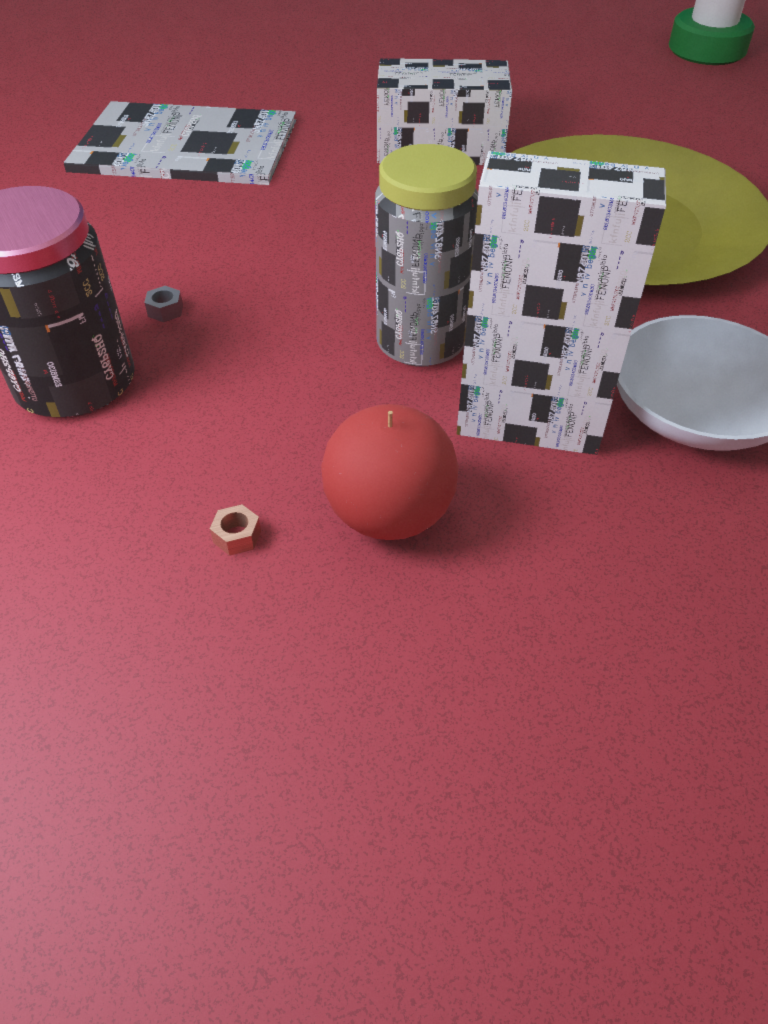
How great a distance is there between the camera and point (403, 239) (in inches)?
20.85

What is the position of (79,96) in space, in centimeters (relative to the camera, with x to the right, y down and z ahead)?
(-33.4, -45.6, 91.2)

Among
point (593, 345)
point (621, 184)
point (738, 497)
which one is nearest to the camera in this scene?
point (621, 184)

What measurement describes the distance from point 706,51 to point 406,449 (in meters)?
0.789

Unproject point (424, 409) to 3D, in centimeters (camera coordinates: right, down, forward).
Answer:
(2.8, -7.2, 58.1)

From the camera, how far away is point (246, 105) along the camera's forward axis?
2.943 feet

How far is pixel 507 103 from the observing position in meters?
0.763

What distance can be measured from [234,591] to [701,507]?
0.292 metres

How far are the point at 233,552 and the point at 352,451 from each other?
0.099 meters

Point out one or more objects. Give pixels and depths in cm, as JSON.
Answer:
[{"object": "jar", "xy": [424, 252], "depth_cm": 53.3}, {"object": "bowl", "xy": [698, 381], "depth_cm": 59.4}]

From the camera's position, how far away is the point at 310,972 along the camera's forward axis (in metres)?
0.351

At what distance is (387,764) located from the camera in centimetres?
41.1

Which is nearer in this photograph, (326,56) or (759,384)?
(759,384)

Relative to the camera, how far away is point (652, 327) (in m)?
0.591

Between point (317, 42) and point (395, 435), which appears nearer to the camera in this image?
point (395, 435)

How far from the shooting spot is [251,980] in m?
0.349

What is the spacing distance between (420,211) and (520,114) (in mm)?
452

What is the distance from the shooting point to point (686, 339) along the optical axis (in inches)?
23.67
